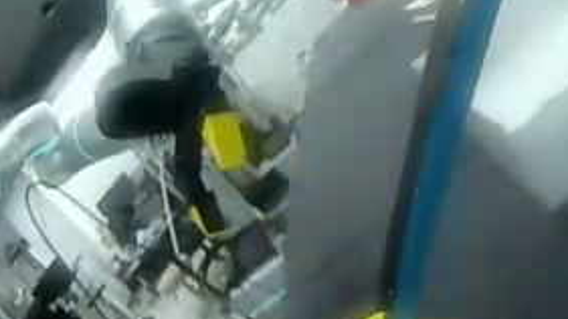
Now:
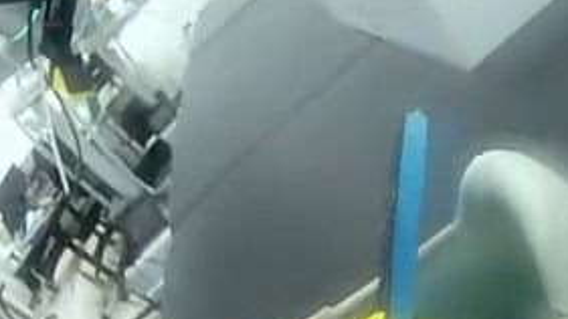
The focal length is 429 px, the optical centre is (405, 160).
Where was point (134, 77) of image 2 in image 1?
[248, 102]
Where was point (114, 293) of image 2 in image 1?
[216, 307]
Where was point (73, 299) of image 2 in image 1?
[174, 306]
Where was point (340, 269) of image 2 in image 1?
out of view
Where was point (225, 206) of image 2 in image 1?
[337, 291]
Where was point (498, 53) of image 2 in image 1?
out of view
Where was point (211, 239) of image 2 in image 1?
out of view
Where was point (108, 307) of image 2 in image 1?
out of view
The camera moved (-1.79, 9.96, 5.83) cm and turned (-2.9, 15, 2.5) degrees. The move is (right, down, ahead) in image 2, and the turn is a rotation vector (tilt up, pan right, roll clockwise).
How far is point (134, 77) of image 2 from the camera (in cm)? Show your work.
In image 1: (248, 102)
Lens distortion: too large to triangulate
Depth ≈ 324.2 cm
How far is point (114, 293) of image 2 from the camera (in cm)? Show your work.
In image 1: (216, 307)
Lens distortion: too large to triangulate
Depth ≈ 231.6 cm
